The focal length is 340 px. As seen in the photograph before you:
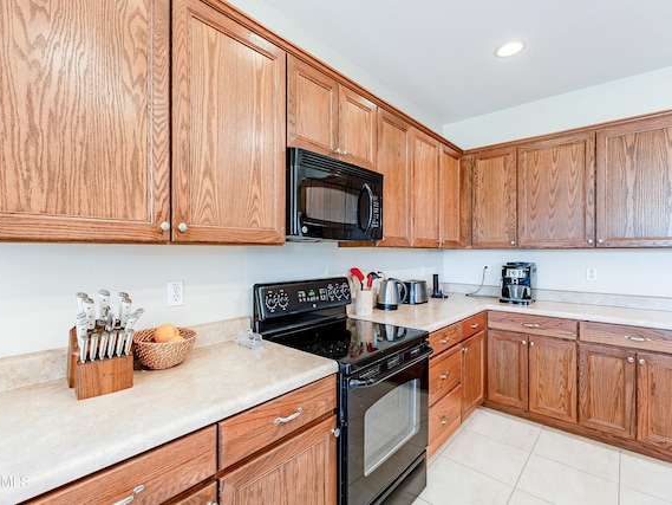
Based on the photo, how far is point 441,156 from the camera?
9.06 ft

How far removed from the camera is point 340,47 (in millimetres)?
2211

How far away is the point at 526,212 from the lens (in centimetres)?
283

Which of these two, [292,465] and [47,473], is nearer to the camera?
[47,473]

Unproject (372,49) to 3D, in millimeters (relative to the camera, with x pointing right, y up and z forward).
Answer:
(237, 1330, 2217)

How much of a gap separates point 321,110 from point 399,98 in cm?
151

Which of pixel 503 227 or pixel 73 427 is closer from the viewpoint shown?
pixel 73 427

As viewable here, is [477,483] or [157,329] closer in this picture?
[157,329]

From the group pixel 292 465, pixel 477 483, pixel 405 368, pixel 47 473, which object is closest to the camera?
pixel 47 473

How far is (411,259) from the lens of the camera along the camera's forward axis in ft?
10.1

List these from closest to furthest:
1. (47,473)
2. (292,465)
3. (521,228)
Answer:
(47,473) → (292,465) → (521,228)

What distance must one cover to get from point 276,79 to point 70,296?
1177 mm

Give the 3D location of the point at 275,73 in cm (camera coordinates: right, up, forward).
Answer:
(-26, 77, 144)

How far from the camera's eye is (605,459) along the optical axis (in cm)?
216

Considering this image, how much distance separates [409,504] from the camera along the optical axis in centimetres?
173

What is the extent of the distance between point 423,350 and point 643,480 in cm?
150

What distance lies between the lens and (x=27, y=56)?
2.76ft

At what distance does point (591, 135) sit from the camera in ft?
8.28

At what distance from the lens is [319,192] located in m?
1.60

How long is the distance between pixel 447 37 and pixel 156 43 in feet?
5.66

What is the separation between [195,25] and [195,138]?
1.32 ft

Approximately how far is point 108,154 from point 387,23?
1.71 metres

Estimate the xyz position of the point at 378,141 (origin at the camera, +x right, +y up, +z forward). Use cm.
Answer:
(26, 68, 207)
